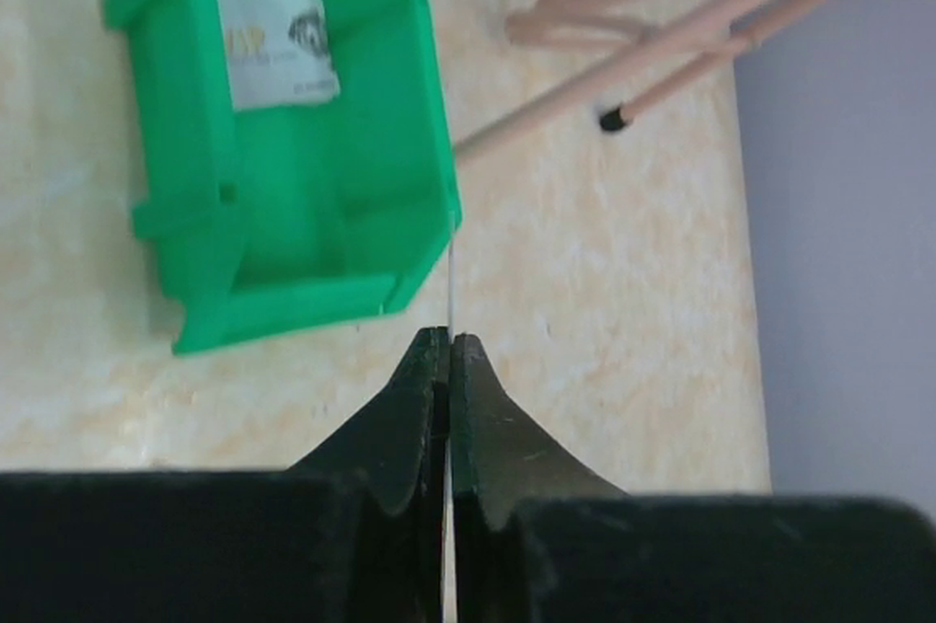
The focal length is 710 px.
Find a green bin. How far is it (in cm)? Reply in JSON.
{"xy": [299, 212], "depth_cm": 35.4}
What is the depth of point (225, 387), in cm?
31.8
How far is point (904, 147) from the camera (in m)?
0.713
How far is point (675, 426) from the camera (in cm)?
60.6
